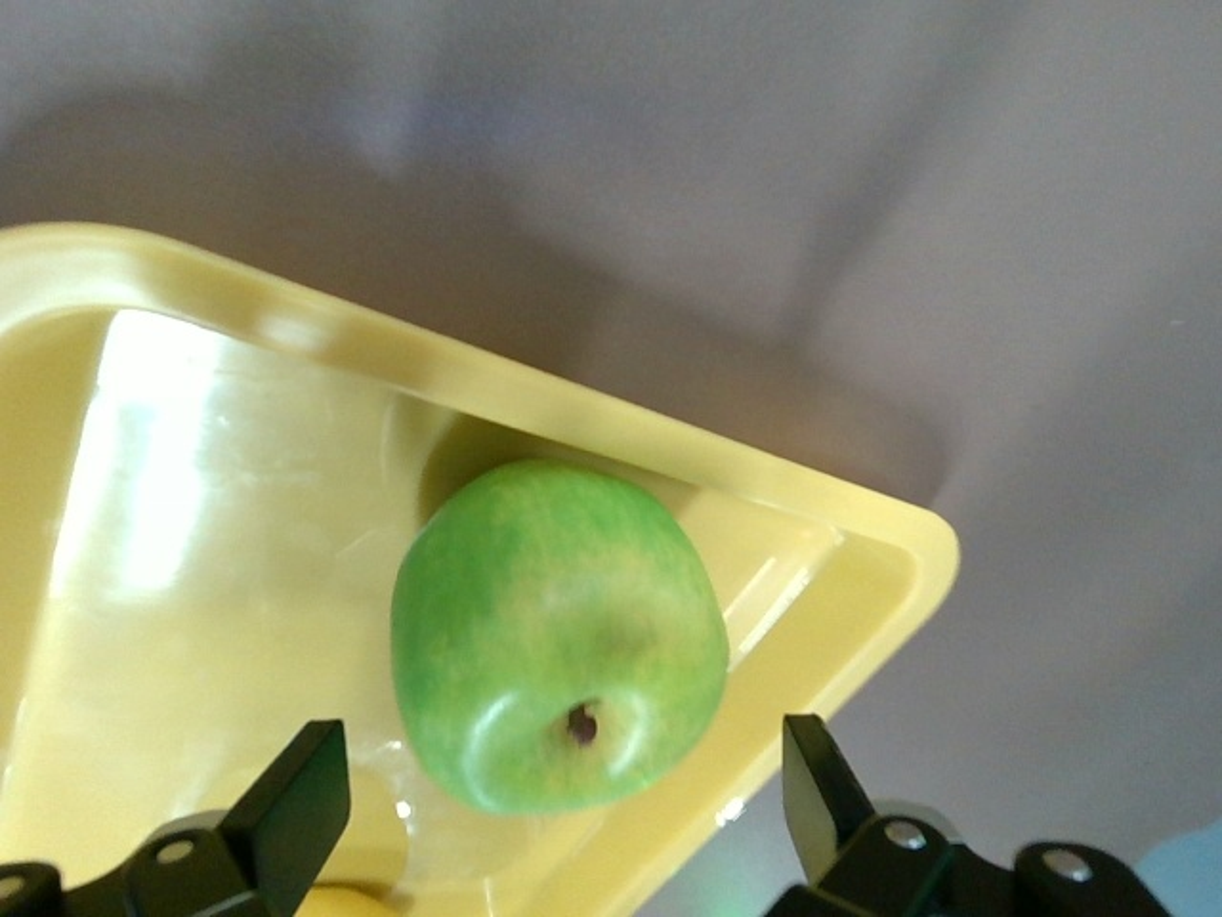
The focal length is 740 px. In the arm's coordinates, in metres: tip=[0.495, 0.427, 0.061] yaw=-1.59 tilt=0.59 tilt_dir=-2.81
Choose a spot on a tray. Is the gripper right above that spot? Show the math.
Tray: pixel (231, 440)
Going straight down, the gripper lands at: (566, 730)
Error right in the picture: about -0.065 m
Error up in the picture: about 0.047 m
Picture right, in the arm's axes = (cos(yaw), sin(yaw)) = (cos(-1.59), sin(-1.59)) = (-0.019, -1.000)
Picture up, in the arm's axes = (-sin(yaw), cos(yaw)) = (1.000, -0.019)
Move = error right * picture right + error up * picture up = -0.065 * (-0.019, -1.000) + 0.047 * (1.000, -0.019) = (0.048, 0.064) m
Goal = tip + move = (0.495, 0.427) + (0.048, 0.064) = (0.543, 0.491) m
Length of the move = sqrt(0.048^2 + 0.064^2) = 0.080 m
Lined up (within 0.02 m)? 0.080 >= 0.02, so no
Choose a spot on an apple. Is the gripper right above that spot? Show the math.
Apple: pixel (562, 654)
Going straight down, the gripper lands at: (566, 730)
Error right in the picture: about 0.001 m
Error up in the picture: about 0.022 m
Picture right, in the arm's axes = (cos(yaw), sin(yaw)) = (cos(-1.59), sin(-1.59)) = (-0.019, -1.000)
Picture up, in the arm's axes = (-sin(yaw), cos(yaw)) = (1.000, -0.019)
Move = error right * picture right + error up * picture up = 0.001 * (-0.019, -1.000) + 0.022 * (1.000, -0.019) = (0.022, -0.001) m
Goal = tip + move = (0.495, 0.427) + (0.022, -0.001) = (0.517, 0.426) m
Length of the move = sqrt(0.022^2 + (-0.001)^2) = 0.022 m
Lined up (within 0.02 m)? 0.022 >= 0.02, so no
